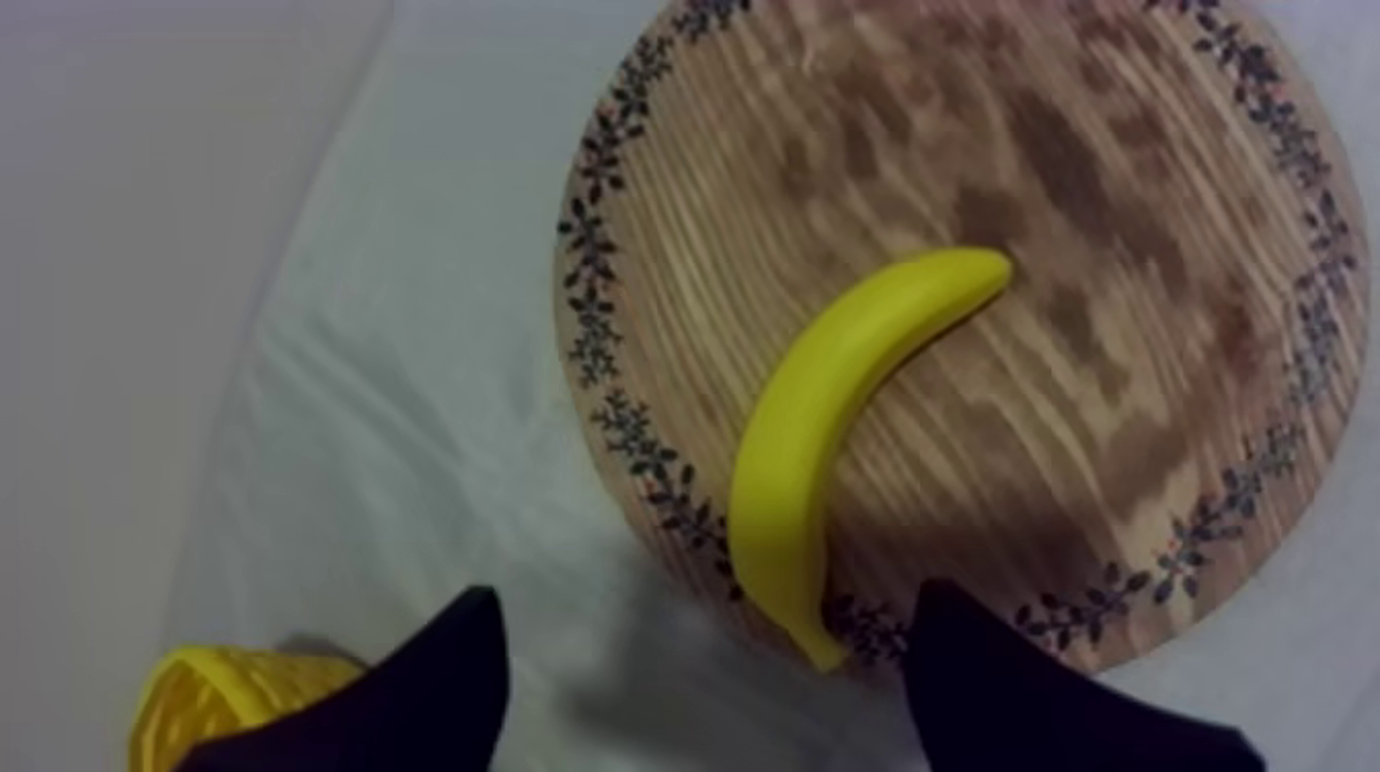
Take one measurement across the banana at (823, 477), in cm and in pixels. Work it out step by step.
True size ≈ 14.4 cm
Edge pixels: (763, 614), (921, 255)
Apparent size = √((921 - 763)² + (614 - 255)²) = 392 px
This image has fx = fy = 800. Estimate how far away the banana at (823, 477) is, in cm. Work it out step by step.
Depth = focal length × true size / apparent size = 800 × 14.4 / 392 = 29.4 cm
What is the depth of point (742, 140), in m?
0.320
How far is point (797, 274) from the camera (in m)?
0.308
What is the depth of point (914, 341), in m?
0.284
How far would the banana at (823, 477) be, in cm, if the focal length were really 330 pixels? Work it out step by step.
Depth = focal length × true size / apparent size = 330 × 14.4 / 392 = 12.1 cm
